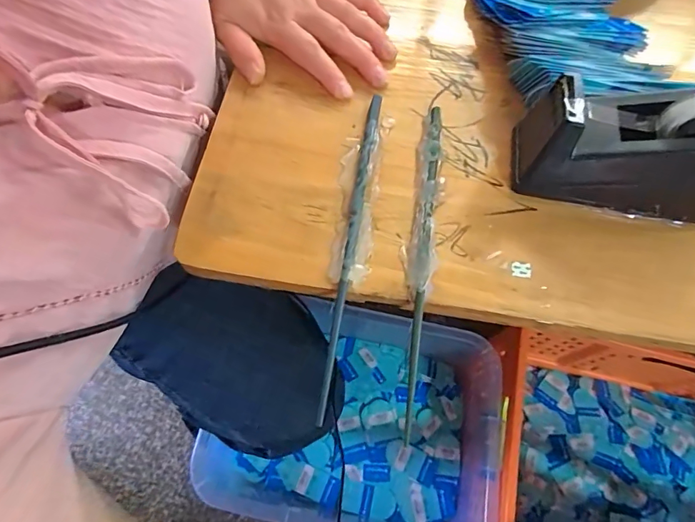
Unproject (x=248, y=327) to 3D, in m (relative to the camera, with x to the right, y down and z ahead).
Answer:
(-0.124, 0.083, 0.520)

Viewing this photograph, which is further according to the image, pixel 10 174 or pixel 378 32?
pixel 378 32

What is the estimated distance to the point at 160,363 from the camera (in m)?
0.476

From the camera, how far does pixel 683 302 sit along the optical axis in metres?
0.272

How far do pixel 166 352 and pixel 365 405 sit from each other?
40.9cm

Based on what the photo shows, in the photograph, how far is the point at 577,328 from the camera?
0.265 meters

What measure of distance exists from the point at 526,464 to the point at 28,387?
892 millimetres

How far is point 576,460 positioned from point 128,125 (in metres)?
0.947

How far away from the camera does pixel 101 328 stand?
0.887ft

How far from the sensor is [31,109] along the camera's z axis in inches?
7.51

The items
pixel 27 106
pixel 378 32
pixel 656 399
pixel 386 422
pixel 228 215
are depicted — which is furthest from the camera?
pixel 656 399

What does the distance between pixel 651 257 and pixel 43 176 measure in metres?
0.370

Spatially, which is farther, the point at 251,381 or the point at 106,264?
the point at 251,381

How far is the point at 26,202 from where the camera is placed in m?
0.205

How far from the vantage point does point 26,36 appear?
0.638ft

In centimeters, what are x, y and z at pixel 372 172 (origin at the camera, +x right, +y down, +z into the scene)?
(1.8, -6.3, 29.5)

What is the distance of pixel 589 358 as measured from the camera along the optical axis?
81.4 centimetres

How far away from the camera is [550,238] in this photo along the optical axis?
288 mm

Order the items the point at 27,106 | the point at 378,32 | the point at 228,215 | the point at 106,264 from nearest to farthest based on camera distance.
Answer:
1. the point at 27,106
2. the point at 106,264
3. the point at 228,215
4. the point at 378,32

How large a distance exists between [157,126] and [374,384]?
2.111 feet

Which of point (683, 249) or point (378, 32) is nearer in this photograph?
point (683, 249)

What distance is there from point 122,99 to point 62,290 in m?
0.113

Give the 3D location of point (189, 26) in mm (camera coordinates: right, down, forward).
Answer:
(-108, -159, 283)
